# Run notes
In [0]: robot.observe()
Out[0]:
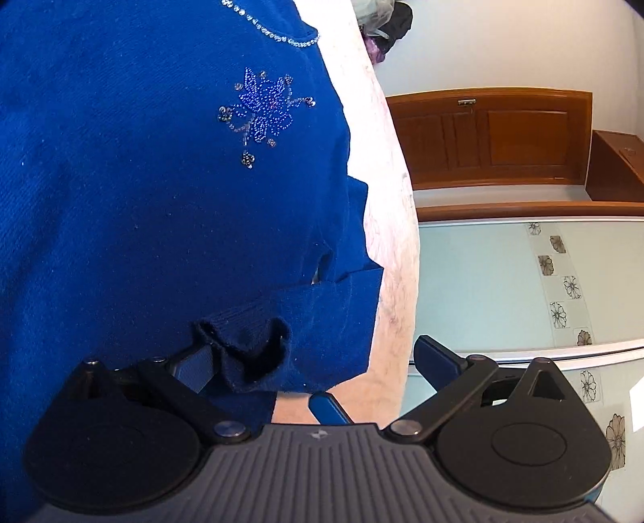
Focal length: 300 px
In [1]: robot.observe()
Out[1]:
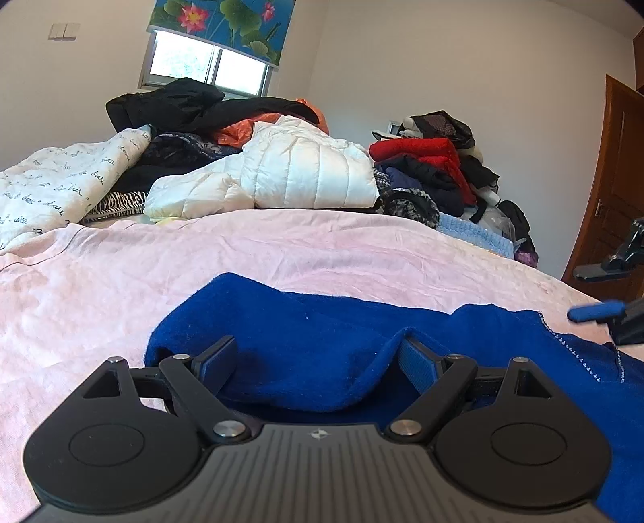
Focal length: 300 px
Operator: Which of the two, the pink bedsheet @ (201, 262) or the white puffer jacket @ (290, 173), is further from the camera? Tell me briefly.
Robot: The white puffer jacket lies farther out.
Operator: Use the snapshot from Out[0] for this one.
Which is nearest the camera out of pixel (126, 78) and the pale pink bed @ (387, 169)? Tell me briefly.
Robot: Pixel (126, 78).
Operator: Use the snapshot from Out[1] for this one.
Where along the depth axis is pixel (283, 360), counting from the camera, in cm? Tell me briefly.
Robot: Maybe 15.9cm.
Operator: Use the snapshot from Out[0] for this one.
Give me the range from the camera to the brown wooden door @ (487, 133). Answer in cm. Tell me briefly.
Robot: Depth: 195.2cm.
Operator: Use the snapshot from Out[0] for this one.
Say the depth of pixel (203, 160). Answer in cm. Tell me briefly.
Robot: The depth is 13.6cm.
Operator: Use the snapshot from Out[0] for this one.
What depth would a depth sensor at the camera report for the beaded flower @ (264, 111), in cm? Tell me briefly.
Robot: That's 17.8cm.
